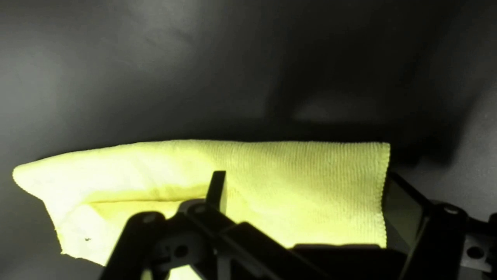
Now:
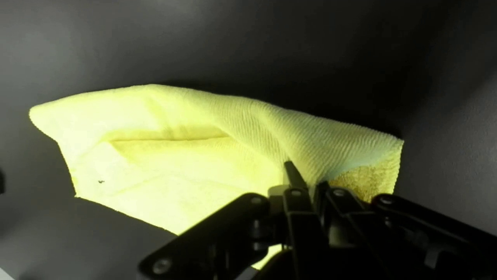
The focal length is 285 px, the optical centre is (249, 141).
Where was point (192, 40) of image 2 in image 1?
[174, 103]
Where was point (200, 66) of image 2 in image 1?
[184, 126]
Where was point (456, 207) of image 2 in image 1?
hidden
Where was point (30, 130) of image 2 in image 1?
[13, 188]
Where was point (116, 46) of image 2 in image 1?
[99, 109]
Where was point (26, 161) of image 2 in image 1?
[10, 219]
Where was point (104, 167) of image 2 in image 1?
[91, 226]
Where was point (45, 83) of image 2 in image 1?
[28, 143]
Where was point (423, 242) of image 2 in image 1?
on the gripper
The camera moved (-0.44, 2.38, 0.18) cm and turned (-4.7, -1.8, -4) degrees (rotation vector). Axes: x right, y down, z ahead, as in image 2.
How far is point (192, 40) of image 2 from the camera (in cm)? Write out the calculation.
In image 1: (174, 103)
Lens distortion: small
With the camera's turn undone = (174, 103) rotated by (4.7, 1.8, 4) degrees = (186, 74)
Shift in y = 74 − 40 = 34 px
Pixels from centre = 74 − 141 = -67 px
Depth = (focal length × move down − pixels from centre × move ahead) ÷ shift = (285 × 2.38 − (-67) × 0.18) ÷ 34 = (678.3 − (-12.06)) ÷ 34 = 690.36 ÷ 34 = 20.3 cm
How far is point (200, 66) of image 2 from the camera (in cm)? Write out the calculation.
In image 1: (184, 126)
Lens distortion: small
With the camera's turn undone = (184, 126) rotated by (4.7, 1.8, 4) degrees = (195, 98)
Shift in y = 98 − 66 = 32 px
Pixels from centre = 98 − 141 = -43 px
Depth = (focal length × move down − pixels from centre × move ahead) ÷ shift = (285 × 2.38 − (-43) × 0.18) ÷ 32 = (678.3 − (-7.74)) ÷ 32 = 686.04 ÷ 32 = 21.4 cm
